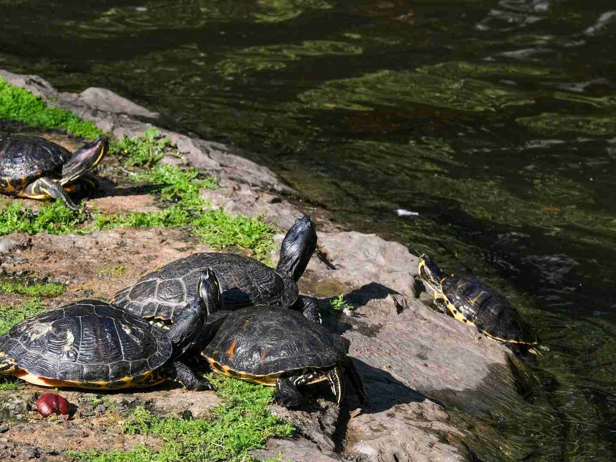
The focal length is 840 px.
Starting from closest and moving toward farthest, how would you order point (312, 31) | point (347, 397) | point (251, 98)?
1. point (347, 397)
2. point (251, 98)
3. point (312, 31)

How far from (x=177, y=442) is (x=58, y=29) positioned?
13.7 m

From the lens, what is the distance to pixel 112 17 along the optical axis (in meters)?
17.9

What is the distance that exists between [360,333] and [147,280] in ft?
5.68

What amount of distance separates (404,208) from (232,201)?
270 cm

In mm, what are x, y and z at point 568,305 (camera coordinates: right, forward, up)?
(2661, 8662, -763)

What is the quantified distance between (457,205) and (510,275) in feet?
5.41

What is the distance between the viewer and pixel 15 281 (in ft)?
21.9

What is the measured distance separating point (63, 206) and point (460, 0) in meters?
13.6

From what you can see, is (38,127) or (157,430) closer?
(157,430)

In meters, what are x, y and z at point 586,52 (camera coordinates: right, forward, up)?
(5.40, 16.43, 3.47)

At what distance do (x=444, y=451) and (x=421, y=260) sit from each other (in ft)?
10.9

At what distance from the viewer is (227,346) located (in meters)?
5.34

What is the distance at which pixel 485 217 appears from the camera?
10.3m

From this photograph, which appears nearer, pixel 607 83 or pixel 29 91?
pixel 29 91

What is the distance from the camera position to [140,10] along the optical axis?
60.7 ft

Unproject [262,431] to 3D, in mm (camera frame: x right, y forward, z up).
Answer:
(-264, 4891, -1163)

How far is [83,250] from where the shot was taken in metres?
7.34

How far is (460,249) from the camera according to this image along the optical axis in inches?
380

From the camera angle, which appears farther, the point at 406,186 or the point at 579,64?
the point at 579,64

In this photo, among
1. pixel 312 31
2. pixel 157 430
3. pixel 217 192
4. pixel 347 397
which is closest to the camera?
pixel 157 430

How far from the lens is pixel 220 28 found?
57.2 ft

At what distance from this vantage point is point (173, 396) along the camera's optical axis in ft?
17.1
